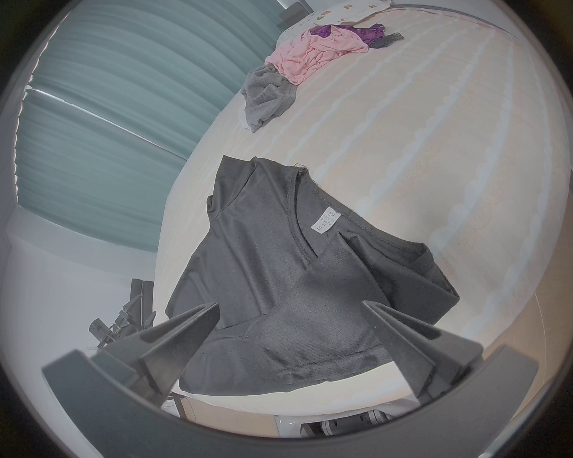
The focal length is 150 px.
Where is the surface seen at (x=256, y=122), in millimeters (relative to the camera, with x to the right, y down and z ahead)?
(-71, -257, 324)

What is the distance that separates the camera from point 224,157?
31.7 centimetres

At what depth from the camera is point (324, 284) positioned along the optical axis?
142 millimetres

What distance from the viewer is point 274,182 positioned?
0.23 metres

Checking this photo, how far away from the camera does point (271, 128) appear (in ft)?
1.03

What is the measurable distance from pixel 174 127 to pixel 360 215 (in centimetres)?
166.8

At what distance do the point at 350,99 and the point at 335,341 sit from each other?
33.3 centimetres

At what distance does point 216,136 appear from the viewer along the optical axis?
647 mm

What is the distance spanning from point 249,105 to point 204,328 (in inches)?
18.12

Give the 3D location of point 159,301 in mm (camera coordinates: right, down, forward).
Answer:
(-589, 337, 552)

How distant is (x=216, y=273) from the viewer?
0.28 metres

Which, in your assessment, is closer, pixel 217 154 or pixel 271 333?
pixel 271 333

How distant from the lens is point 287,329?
14.8 centimetres

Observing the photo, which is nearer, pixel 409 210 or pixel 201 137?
pixel 409 210

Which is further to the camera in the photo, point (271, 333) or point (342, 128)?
point (342, 128)

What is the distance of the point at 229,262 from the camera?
259 millimetres

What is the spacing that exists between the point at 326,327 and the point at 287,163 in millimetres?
233

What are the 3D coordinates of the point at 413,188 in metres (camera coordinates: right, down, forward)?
(0.124, -0.039, 0.123)

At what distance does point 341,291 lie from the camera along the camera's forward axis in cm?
13.0

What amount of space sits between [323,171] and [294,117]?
17.6 cm

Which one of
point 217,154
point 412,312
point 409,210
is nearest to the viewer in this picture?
point 412,312

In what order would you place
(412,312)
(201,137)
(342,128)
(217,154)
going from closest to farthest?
1. (412,312)
2. (342,128)
3. (217,154)
4. (201,137)

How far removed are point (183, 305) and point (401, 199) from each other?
502 mm
